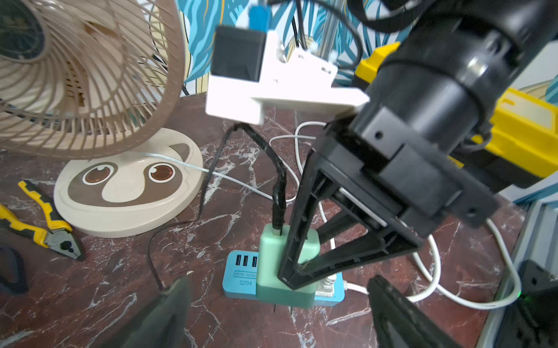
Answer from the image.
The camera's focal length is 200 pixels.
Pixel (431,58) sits 9.0 centimetres from the camera.
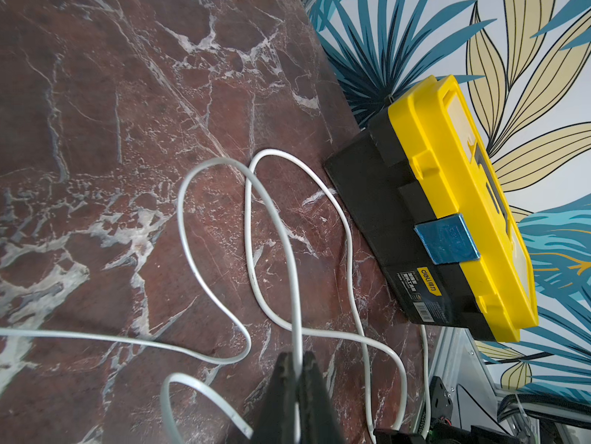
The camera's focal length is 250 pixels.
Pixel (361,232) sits 43.4 centimetres from the camera.
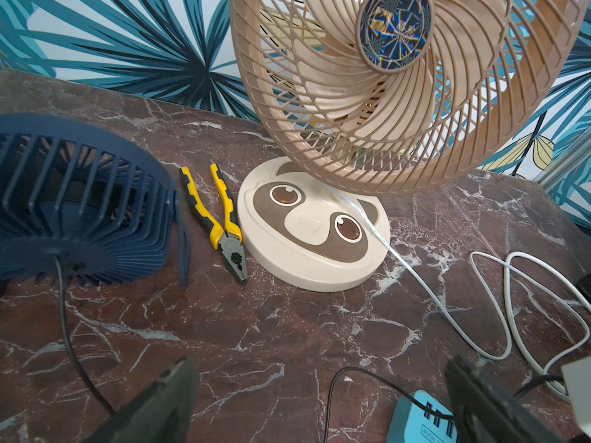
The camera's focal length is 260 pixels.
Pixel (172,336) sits 24.7 centimetres from the camera.
